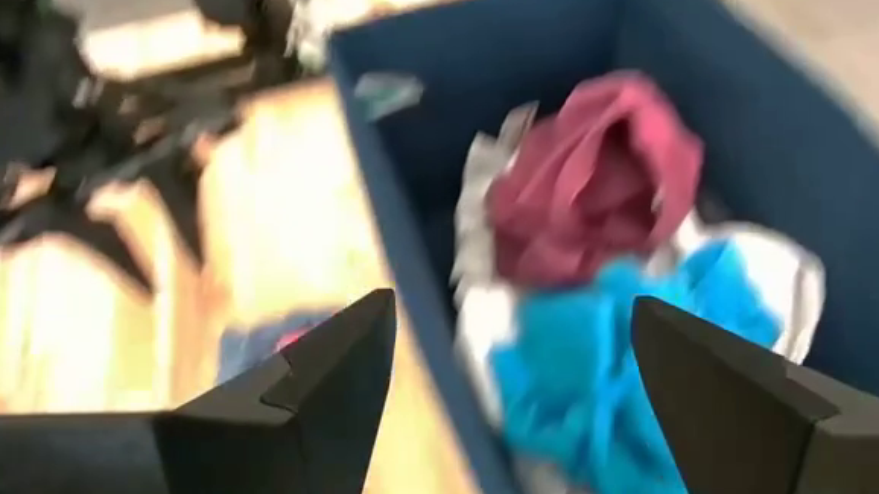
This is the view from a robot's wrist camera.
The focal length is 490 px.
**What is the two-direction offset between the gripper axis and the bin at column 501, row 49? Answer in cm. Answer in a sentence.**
The alignment correction needed for the bin at column 501, row 49 in the end effector's frame is 1.3 centimetres right and 5.3 centimetres up.

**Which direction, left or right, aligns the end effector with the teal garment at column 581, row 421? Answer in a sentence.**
Compared with the jaws, the teal garment at column 581, row 421 is off to the right.

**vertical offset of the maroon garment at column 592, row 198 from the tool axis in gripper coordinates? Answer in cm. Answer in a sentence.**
The up/down move of the end effector in its own frame that lines it up with the maroon garment at column 592, row 198 is 4.0 centimetres down.

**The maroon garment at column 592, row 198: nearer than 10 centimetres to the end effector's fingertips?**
No

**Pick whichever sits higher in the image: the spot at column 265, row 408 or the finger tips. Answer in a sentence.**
In the image, the finger tips appear higher than the spot at column 265, row 408.

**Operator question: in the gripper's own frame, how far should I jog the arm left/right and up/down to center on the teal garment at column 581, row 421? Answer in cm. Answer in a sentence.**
Aligning the claw with the teal garment at column 581, row 421 in the gripper's frame takes 4.9 centimetres right and 13.5 centimetres down.

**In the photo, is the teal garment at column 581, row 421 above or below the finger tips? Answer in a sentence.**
The teal garment at column 581, row 421 appears below the finger tips in the photo.

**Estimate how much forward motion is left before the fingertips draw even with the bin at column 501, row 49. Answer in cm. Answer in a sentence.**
The axial distance from the jaws to the bin at column 501, row 49 is 32.9 centimetres.

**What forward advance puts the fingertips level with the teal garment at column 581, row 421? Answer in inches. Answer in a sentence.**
Moving straight along its axis, the tool tip reaches the level of the teal garment at column 581, row 421 after 4.6 inches.

